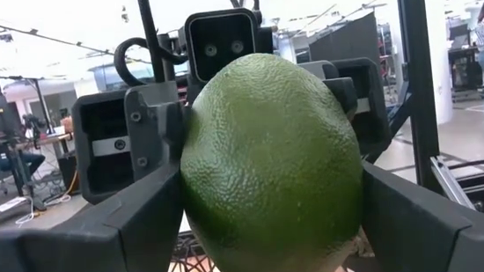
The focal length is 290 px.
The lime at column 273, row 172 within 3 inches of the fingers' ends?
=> yes
